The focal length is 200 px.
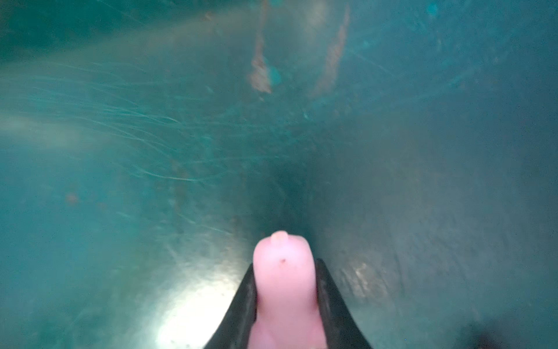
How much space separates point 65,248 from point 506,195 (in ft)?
0.88

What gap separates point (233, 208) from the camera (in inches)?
4.67

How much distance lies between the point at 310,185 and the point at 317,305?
2.28 inches

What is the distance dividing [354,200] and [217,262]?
8.9 centimetres

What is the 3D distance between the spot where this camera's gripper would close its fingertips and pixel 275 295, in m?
0.02

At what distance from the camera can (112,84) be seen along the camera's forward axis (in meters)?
0.13

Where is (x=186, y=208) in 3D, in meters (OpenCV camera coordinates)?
(-0.057, 0.026, 0.119)

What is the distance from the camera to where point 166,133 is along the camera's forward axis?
123 mm

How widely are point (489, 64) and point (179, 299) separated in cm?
23.2

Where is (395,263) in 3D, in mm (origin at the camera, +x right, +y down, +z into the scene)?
(67, 55, 114)

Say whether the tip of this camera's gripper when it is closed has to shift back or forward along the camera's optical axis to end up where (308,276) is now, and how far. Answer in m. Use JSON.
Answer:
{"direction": "back", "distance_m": 0.018}

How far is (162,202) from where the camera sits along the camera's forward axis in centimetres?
12.0

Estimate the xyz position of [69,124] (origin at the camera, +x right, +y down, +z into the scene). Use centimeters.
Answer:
(-13.5, -2.3, 12.5)

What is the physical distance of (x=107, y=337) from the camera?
4.54 inches

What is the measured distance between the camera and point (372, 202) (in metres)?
0.12

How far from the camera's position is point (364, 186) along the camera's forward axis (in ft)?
0.39

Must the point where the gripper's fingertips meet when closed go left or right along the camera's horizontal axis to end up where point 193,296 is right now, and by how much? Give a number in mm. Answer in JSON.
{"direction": "left", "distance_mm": 50}

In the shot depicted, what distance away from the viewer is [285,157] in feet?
0.39

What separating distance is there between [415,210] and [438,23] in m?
0.11

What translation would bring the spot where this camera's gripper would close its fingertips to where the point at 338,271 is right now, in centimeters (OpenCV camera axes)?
(3.5, 0.8, 2.0)

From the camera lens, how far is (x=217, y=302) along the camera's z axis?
0.376 ft

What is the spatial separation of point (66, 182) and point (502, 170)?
10.55 inches
